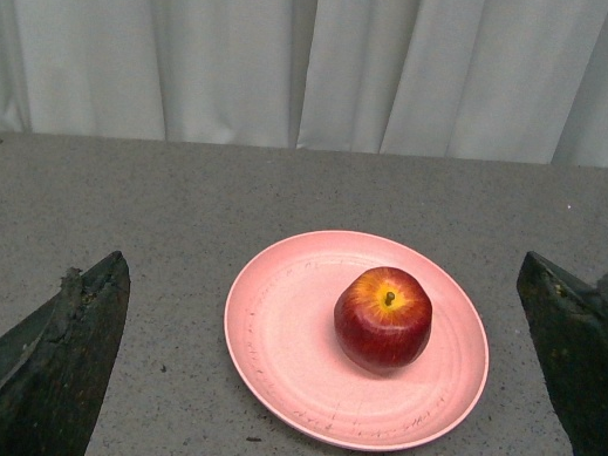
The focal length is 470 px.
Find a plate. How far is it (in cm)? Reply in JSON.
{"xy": [291, 361], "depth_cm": 39.7}
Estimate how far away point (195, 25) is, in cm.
61.3
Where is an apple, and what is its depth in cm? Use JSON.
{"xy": [384, 310], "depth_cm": 36.2}
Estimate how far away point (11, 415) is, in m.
0.062
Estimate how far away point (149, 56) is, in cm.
63.4
